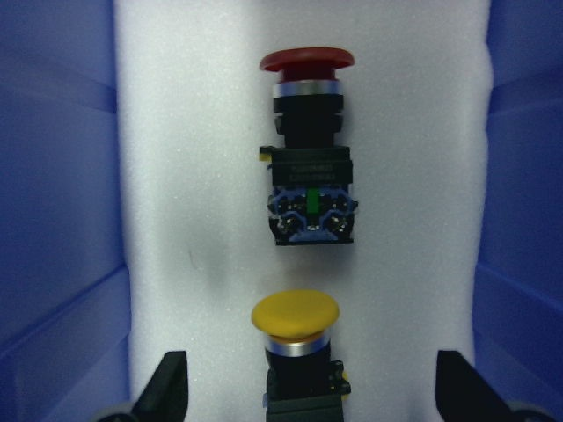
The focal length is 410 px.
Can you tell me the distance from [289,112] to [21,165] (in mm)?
93

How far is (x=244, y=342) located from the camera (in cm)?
20.3

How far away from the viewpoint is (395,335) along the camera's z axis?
0.202m

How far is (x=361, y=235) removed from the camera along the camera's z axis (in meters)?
0.197

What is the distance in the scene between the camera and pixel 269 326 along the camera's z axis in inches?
6.69

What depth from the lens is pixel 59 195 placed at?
143mm

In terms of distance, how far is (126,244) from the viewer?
196 mm

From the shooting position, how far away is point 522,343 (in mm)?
162

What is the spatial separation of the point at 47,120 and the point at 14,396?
0.086m

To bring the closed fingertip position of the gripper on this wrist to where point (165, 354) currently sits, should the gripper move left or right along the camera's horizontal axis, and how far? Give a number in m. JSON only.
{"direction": "left", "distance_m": 0.053}

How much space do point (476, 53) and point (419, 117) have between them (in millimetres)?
38

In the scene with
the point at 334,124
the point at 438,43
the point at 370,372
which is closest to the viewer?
the point at 334,124

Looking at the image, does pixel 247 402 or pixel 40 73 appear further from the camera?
pixel 247 402

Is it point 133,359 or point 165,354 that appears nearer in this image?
point 165,354

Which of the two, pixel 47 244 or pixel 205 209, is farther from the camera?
pixel 205 209

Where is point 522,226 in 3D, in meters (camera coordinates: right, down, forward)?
(0.096, 0.006, 0.165)

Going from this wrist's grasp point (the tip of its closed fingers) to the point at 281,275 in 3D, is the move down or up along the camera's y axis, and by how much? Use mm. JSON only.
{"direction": "up", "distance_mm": 27}

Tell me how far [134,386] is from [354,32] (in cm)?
20.1

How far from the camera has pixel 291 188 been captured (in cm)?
16.4

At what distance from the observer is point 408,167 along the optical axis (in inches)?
7.57

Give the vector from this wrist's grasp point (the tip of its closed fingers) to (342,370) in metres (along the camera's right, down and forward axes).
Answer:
(0.015, 0.017, 0.031)

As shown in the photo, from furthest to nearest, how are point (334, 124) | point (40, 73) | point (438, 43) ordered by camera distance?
1. point (438, 43)
2. point (334, 124)
3. point (40, 73)

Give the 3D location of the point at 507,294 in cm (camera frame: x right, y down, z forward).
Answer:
(9.4, 3.5, 17.1)

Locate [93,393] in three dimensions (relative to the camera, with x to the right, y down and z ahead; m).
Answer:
(-0.078, 0.074, 0.167)

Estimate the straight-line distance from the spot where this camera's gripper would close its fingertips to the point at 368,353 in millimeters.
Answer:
55
